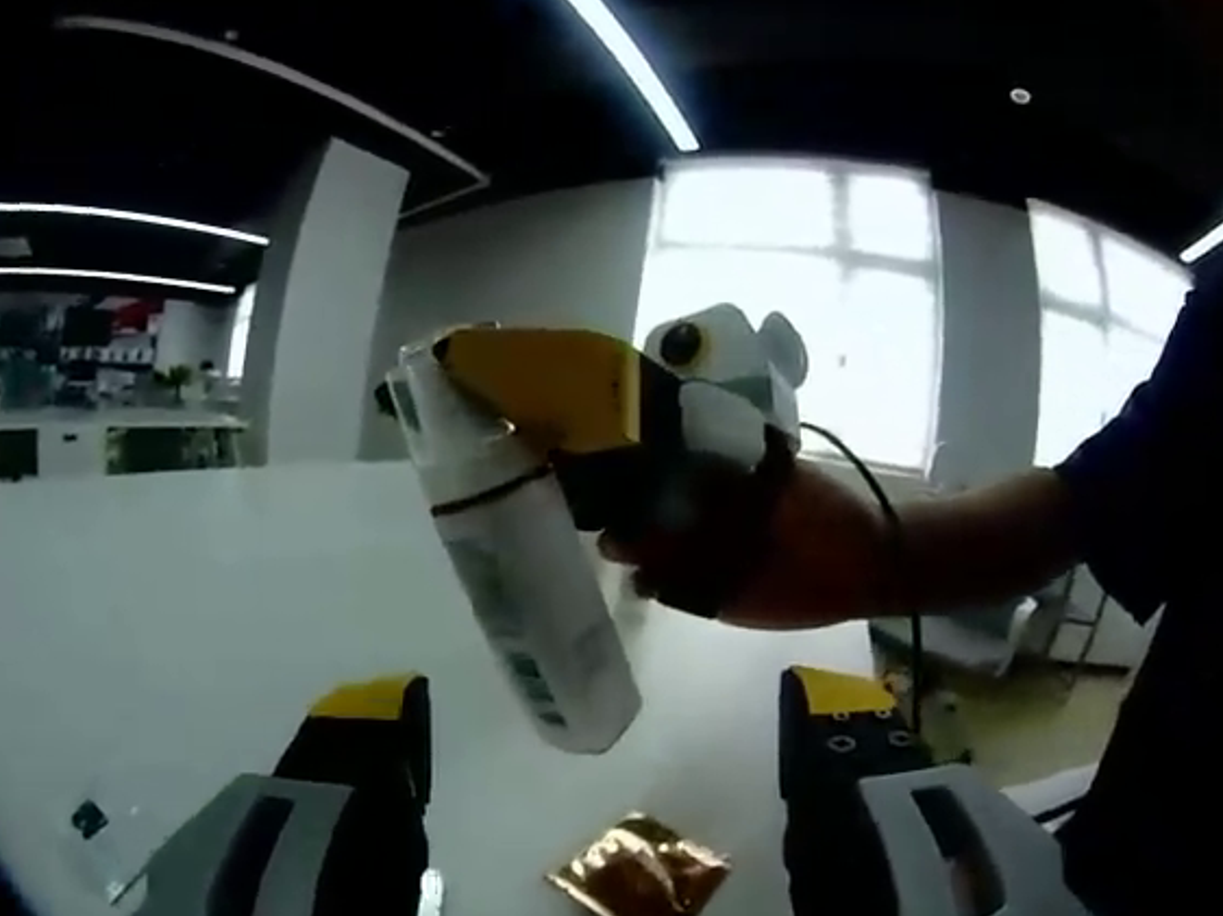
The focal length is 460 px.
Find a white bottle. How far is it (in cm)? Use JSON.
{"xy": [497, 501], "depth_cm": 10.2}
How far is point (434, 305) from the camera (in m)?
3.168
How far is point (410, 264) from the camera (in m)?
3.316
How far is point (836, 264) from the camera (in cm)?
205.3
